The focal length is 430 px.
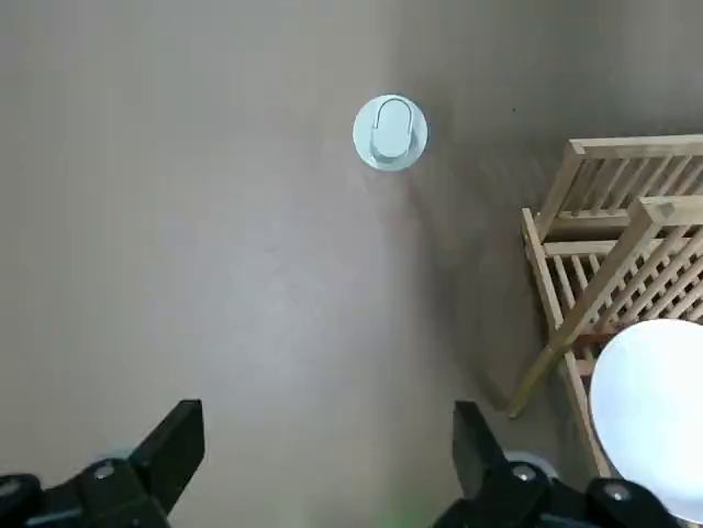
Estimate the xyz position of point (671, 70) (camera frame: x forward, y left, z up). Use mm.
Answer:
(534, -401, 251)

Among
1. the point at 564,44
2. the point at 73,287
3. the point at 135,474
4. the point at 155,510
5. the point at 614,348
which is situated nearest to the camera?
the point at 155,510

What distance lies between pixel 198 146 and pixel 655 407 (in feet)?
1.978

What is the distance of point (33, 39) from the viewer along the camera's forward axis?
1.760ft

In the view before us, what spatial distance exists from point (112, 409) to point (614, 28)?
0.859 metres

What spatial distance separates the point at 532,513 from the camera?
0.082 meters

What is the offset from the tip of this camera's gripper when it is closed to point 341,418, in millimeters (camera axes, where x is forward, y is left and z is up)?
(474, 10, -169)

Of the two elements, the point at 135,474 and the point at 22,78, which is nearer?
the point at 135,474

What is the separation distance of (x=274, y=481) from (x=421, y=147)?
0.552m

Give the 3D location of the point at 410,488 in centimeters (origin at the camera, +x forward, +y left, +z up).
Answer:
(64.9, -8.7, -33.5)

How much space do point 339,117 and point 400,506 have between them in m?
0.580

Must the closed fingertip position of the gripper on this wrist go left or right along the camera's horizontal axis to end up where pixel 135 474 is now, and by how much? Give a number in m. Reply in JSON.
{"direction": "left", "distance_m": 0.042}

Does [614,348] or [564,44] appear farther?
[564,44]

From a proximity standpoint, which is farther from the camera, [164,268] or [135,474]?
[164,268]

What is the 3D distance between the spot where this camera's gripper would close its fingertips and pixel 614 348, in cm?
38.5

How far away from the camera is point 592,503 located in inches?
3.57

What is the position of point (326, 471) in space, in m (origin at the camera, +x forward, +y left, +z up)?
(0.646, 0.041, -0.306)

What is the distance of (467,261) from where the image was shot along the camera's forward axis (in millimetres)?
585

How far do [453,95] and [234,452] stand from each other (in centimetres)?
59.6

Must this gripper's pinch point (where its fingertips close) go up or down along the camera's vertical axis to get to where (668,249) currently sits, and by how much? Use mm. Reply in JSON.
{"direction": "up", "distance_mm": 68}

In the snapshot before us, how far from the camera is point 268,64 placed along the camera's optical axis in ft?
1.769

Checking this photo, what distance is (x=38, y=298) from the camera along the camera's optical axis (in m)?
0.601

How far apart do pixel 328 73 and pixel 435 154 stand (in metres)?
0.171

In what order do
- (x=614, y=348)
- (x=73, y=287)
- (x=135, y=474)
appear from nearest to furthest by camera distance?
1. (x=135, y=474)
2. (x=614, y=348)
3. (x=73, y=287)

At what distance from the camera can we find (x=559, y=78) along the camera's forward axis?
53.7 centimetres

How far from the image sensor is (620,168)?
0.468 metres

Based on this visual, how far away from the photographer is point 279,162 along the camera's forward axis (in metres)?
0.563
